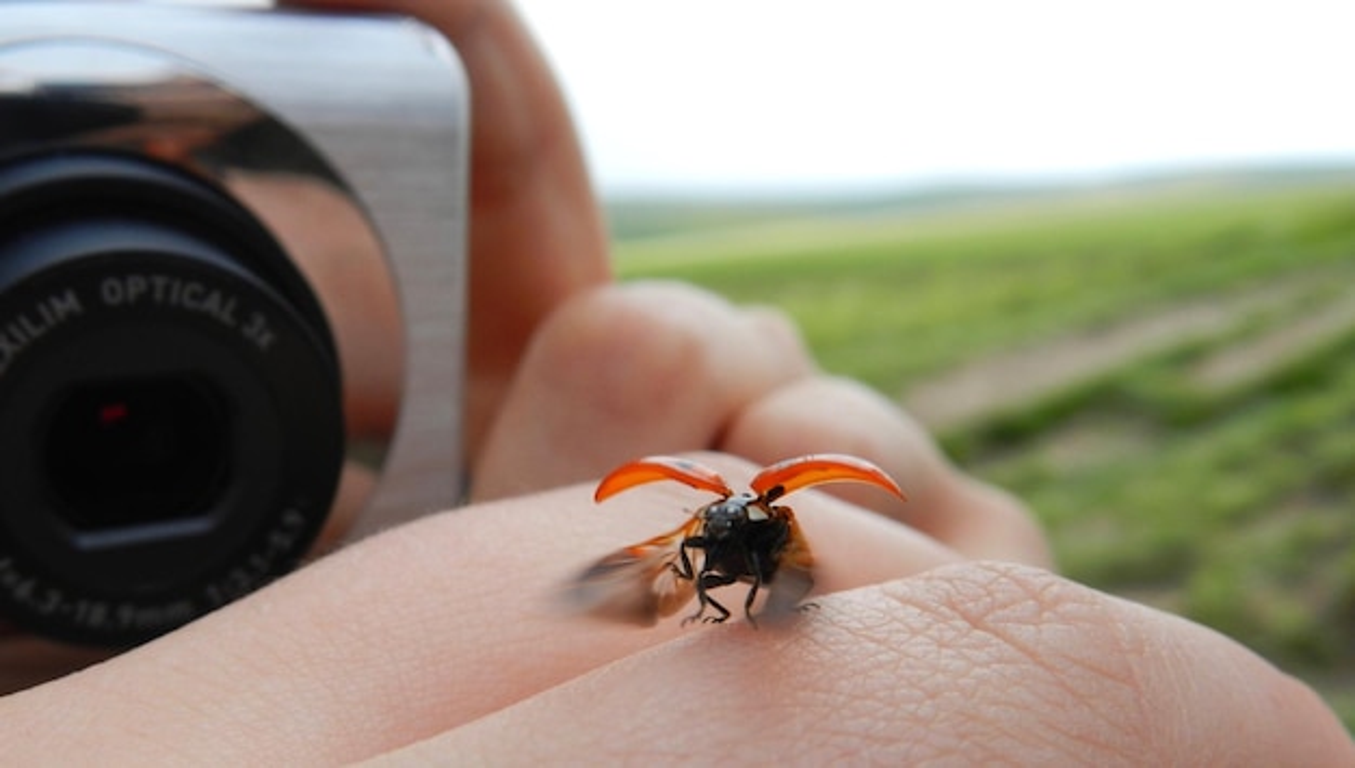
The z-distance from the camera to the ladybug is 9 centimetres.
